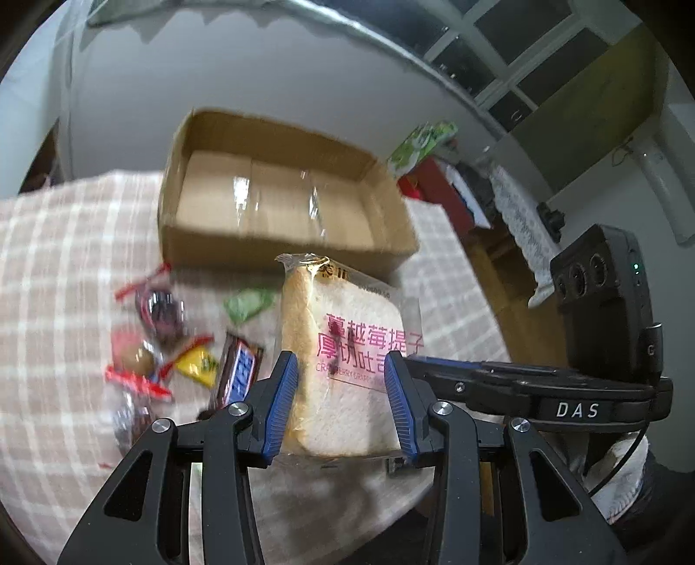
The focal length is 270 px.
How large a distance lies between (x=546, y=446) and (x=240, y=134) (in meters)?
0.357

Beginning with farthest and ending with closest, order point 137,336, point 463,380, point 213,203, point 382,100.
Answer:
point 382,100, point 213,203, point 137,336, point 463,380

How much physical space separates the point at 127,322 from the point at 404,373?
206mm

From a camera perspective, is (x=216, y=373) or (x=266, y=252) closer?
(x=216, y=373)

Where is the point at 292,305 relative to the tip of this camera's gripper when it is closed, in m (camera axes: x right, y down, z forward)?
(-0.026, -0.026, 0.005)

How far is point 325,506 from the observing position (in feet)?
0.574

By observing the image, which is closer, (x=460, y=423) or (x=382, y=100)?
(x=460, y=423)

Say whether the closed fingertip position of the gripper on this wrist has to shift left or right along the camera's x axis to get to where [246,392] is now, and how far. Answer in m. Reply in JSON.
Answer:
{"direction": "left", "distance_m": 0.070}

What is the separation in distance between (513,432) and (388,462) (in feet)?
0.674

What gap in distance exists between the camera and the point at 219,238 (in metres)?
0.177

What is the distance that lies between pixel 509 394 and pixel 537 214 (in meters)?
1.507

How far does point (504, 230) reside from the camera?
4.387 ft

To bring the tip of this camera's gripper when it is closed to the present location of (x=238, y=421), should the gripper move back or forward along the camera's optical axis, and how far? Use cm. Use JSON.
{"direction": "back", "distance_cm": 5.9}

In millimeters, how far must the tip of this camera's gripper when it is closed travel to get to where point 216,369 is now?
112

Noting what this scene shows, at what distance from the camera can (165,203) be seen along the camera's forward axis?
166mm

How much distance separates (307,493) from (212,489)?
18.0 centimetres

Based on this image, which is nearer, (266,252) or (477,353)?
(266,252)

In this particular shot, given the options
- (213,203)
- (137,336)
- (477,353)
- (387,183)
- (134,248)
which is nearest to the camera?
(137,336)

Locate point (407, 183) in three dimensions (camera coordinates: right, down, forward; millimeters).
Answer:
(228, -373, 875)

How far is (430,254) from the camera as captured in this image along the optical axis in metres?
0.419

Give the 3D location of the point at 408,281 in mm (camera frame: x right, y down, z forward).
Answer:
(90, -11, 357)

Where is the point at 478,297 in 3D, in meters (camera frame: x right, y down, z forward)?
(0.248, 0.014, 0.445)

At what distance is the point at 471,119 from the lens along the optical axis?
81.4 cm

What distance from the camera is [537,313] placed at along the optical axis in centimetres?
116.6

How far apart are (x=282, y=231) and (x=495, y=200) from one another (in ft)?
4.002

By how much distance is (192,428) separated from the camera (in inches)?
2.71

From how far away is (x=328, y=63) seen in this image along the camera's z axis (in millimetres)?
498
